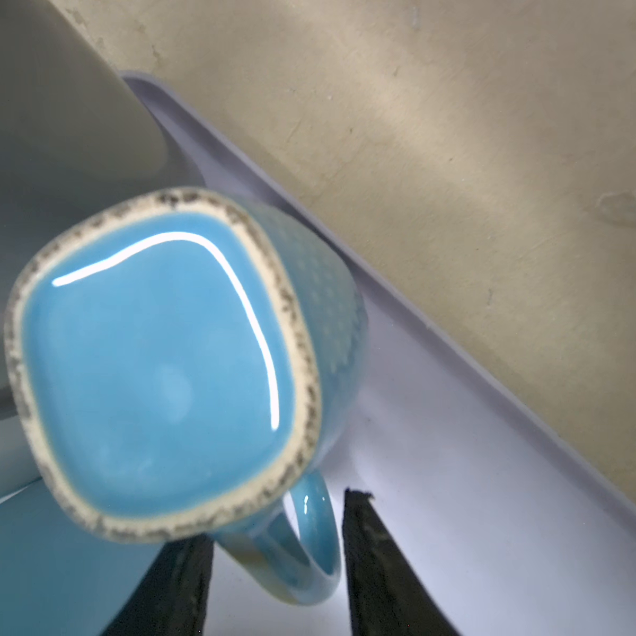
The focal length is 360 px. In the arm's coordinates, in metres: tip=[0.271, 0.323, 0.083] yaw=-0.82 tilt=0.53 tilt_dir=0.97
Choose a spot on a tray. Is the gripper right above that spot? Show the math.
Tray: at (531, 548)
Spot straight below the gripper: (294, 443)
Gap right in the picture ≈ 0.097 m
Gap up in the picture ≈ -0.036 m
Picture right, in the arm's axes = (cos(yaw), sin(yaw)) = (cos(-0.82), sin(-0.82)) = (0.682, -0.731)
Picture up, in the arm's axes = (-sin(yaw), cos(yaw)) = (0.731, 0.682)
Move = gap right × picture right + gap up × picture up = 0.097 × (0.682, -0.731) + (-0.036) × (0.731, 0.682) = (0.040, -0.095) m
Goal = tip + move = (0.271, 0.323) + (0.040, -0.095) = (0.311, 0.228) m
Length of the move = √(0.040² + (-0.095)²) = 0.103 m
Lined up (within 0.02 m)? 0.103 ≥ 0.02, so no
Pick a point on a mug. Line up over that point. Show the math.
Mug: at (185, 321)
Spot straight below the gripper: (294, 443)
Gap right in the picture ≈ -0.010 m
Gap up in the picture ≈ 0.048 m
Picture right, in the arm's axes = (cos(yaw), sin(yaw)) = (cos(-0.82), sin(-0.82)) = (0.682, -0.731)
Picture up, in the arm's axes = (-sin(yaw), cos(yaw)) = (0.731, 0.682)
Move = gap right × picture right + gap up × picture up = -0.010 × (0.682, -0.731) + 0.048 × (0.731, 0.682) = (0.028, 0.040) m
Goal = tip + move = (0.271, 0.323) + (0.028, 0.040) = (0.299, 0.363) m
Length of the move = √(0.028² + 0.040²) = 0.049 m
Already lined up (within 0.02 m)? 0.049 ≥ 0.02, so no
